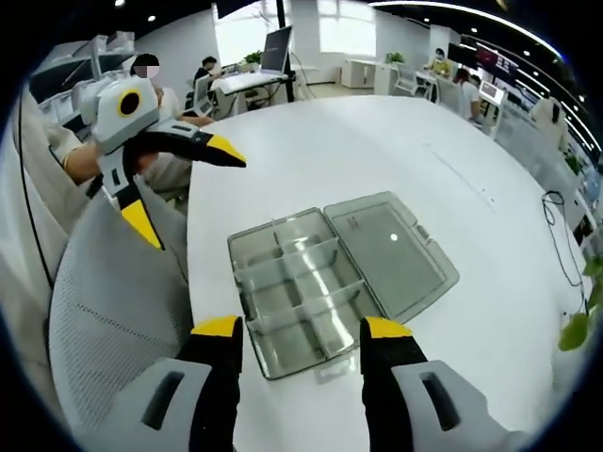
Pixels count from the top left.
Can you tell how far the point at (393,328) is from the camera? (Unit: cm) 8.7
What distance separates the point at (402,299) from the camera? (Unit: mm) 178
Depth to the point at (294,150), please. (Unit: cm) 42.1
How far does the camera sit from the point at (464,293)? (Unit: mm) 193
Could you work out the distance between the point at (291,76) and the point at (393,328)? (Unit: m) 0.996
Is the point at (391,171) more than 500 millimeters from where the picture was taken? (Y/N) N.
